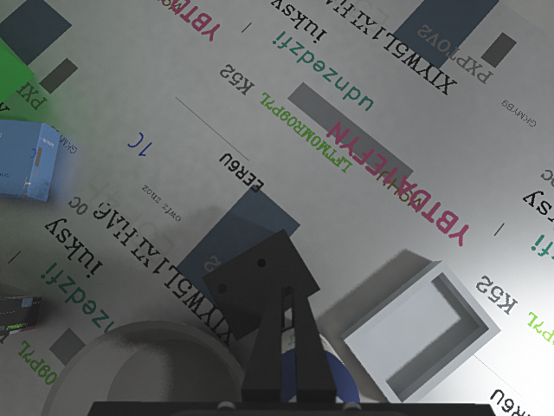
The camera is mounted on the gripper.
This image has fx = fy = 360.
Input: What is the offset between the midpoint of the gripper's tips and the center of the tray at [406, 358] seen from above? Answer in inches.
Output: 4.0
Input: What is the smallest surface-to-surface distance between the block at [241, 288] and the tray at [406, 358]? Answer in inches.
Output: 1.5
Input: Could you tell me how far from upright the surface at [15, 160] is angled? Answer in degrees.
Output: 90
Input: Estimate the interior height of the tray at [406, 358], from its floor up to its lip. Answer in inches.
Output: 0.5
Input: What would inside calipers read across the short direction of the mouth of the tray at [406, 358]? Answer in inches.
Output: 1.9
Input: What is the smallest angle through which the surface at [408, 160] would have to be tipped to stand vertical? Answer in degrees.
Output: 90
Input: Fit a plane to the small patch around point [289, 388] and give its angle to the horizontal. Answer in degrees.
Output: 69
